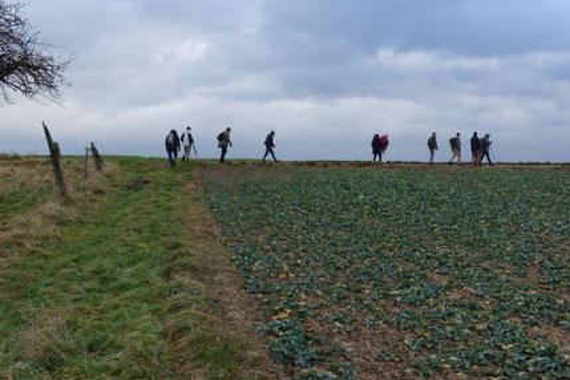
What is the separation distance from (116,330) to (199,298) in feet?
5.49

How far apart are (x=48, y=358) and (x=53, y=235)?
8625mm

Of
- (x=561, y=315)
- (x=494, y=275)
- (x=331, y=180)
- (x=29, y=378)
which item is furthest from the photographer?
(x=331, y=180)

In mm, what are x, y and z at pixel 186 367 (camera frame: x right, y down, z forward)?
(-1435, 2620, 7221)

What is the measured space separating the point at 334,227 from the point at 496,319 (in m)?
8.41

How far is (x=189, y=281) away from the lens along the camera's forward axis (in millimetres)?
10850

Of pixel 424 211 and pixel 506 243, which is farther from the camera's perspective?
pixel 424 211

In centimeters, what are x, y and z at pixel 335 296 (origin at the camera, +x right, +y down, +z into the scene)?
(117, 241, 1062)

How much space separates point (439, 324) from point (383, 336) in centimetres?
133

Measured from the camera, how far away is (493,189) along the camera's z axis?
81.6 ft

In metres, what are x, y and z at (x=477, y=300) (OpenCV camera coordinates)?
(4.44, 2.55, 10.51)

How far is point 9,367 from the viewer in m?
7.70

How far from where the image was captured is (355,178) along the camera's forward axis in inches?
1114

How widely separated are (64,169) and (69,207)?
1010cm

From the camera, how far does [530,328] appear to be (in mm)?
9079

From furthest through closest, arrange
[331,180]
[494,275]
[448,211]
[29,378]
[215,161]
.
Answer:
1. [215,161]
2. [331,180]
3. [448,211]
4. [494,275]
5. [29,378]

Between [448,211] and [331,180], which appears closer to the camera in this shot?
[448,211]

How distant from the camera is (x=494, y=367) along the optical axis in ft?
24.9

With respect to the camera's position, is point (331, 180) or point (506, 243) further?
point (331, 180)

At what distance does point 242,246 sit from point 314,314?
548 centimetres

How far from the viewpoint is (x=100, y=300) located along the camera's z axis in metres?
10.5

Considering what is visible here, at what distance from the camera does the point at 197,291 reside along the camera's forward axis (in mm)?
10316

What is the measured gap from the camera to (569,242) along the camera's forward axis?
15481 millimetres
